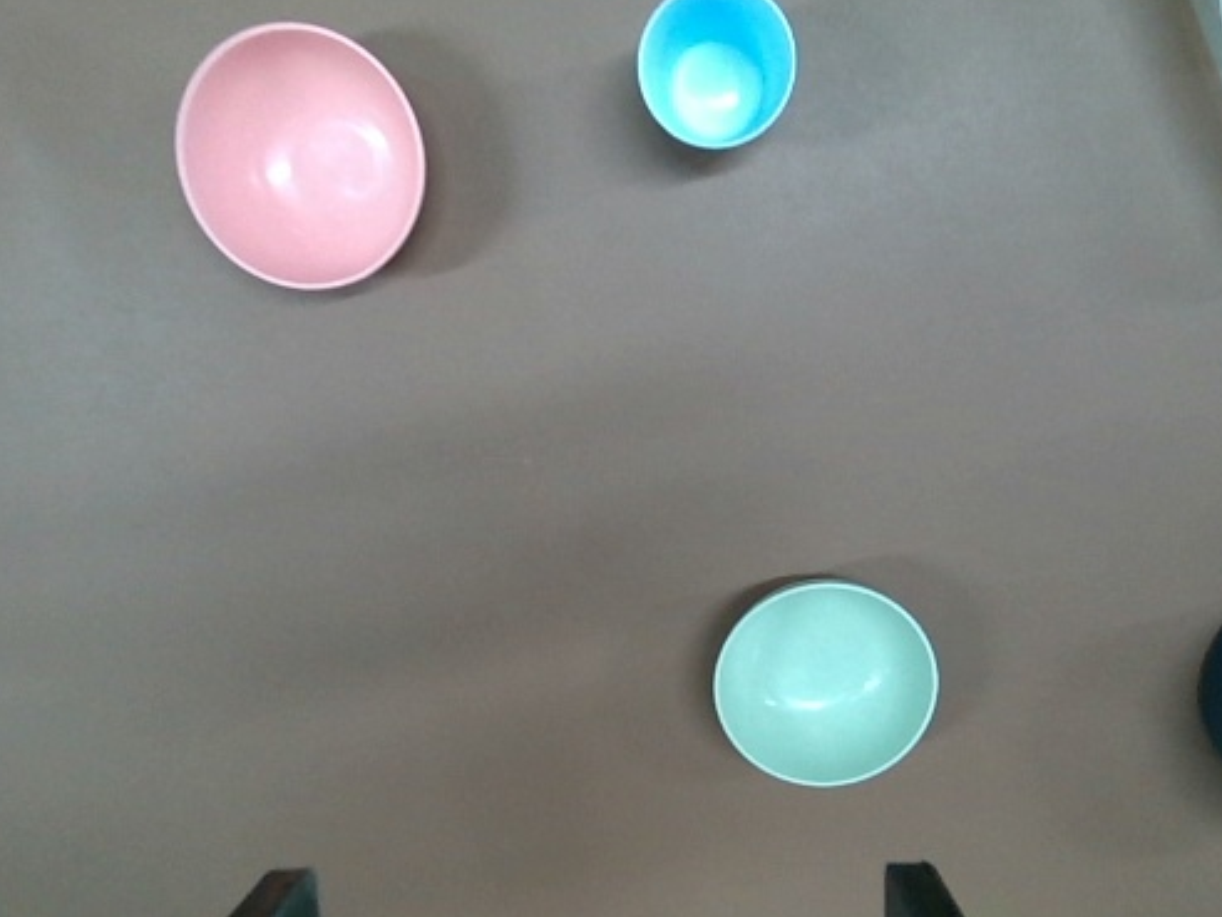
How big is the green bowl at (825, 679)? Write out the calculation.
Real size ≈ 13.6 cm
Edge pixels: (750, 760), (901, 609)
Apparent size = √((901 - 750)² + (760 - 609)²) = 214 px
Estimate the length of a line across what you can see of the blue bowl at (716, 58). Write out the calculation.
Real size ≈ 8.1 cm
Edge pixels: (639, 63), (796, 63)
Apparent size = 796 - 639 = 157 px
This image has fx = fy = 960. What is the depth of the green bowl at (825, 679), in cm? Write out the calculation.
Depth = focal length × real size / apparent size = 960 × 13.6 / 214 = 61.0 cm
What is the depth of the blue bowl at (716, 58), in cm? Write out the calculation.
Depth = focal length × real size / apparent size = 960 × 8.1 / 157 = 49.5 cm
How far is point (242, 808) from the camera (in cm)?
68.8
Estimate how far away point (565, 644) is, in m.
0.642
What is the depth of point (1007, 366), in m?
0.578
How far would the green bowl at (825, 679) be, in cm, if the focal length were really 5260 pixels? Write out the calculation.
Depth = focal length × real size / apparent size = 5260 × 13.6 / 214 = 334.3 cm
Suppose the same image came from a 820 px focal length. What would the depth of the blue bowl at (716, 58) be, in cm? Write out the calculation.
Depth = focal length × real size / apparent size = 820 × 8.1 / 157 = 42.3 cm
